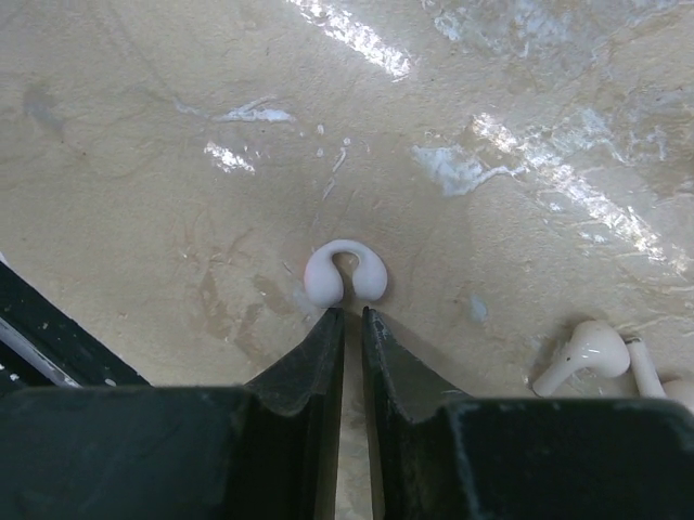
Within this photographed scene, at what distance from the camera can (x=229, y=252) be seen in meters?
0.16

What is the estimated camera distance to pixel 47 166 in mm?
172

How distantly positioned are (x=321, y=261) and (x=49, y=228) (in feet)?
0.40

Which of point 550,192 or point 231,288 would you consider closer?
point 550,192

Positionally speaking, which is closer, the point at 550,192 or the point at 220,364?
the point at 550,192

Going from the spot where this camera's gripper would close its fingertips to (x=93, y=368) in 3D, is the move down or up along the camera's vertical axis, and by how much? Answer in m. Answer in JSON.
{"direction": "down", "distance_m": 0.030}

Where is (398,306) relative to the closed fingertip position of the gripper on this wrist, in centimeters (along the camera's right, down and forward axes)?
(1.6, -0.4, 0.1)

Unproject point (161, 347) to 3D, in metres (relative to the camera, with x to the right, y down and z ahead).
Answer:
(-0.080, 0.033, 0.175)

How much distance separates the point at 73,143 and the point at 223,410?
17.6cm

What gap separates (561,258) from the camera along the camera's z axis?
0.14m

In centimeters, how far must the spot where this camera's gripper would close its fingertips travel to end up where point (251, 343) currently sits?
4.4

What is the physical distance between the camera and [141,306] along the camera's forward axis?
17.3 cm

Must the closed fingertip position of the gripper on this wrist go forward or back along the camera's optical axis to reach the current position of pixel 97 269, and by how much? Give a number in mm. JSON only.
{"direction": "forward", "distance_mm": 26}

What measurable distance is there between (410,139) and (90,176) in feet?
0.42

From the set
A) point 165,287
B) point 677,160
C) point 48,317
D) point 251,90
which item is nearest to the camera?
point 677,160

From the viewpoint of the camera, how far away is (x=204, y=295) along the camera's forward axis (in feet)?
0.54

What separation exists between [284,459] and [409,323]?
102 mm

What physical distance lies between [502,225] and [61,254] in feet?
0.58

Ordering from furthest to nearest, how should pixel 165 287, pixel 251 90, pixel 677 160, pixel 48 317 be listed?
1. pixel 48 317
2. pixel 165 287
3. pixel 251 90
4. pixel 677 160

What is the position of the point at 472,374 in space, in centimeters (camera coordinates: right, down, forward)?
(4.1, 3.8, 14.8)

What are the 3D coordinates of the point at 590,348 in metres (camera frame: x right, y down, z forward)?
(0.070, 0.024, 0.126)

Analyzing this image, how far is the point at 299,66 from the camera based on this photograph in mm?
143

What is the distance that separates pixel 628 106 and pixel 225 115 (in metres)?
0.13

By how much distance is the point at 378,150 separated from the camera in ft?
0.47

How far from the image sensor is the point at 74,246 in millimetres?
176

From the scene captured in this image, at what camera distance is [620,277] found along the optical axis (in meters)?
0.13
